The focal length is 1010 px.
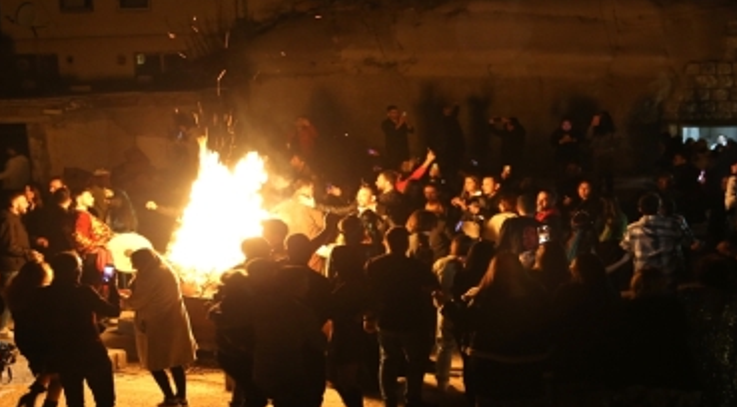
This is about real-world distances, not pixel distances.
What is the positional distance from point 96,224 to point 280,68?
30.6 feet

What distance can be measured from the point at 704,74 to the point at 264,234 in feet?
42.5

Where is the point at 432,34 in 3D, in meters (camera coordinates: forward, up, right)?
(20.40, 3.38, 1.29)

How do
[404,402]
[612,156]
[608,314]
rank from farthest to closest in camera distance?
[612,156], [404,402], [608,314]

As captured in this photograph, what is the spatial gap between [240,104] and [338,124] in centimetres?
221

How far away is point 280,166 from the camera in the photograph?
19.0 meters

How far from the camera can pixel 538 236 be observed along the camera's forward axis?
9573 mm

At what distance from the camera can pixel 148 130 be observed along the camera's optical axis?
21.2 meters

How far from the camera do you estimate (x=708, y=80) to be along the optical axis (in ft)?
64.0

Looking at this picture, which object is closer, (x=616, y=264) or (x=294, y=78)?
(x=616, y=264)

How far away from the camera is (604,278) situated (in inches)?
275

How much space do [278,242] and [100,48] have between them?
66.4ft

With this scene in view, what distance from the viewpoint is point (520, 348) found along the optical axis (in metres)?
6.77

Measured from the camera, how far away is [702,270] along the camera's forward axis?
745cm

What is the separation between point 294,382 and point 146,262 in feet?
7.07

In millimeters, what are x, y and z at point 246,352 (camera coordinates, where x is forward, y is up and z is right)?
(7227, -1067, -872)

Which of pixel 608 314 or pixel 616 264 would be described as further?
pixel 616 264

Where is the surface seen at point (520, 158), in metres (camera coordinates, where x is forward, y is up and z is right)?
(17.74, 0.79, 2.67)

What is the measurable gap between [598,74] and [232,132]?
7.61m

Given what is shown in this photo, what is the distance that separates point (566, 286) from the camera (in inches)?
275

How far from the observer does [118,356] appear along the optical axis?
1030 cm

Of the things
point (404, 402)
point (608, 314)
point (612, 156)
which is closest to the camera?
point (608, 314)
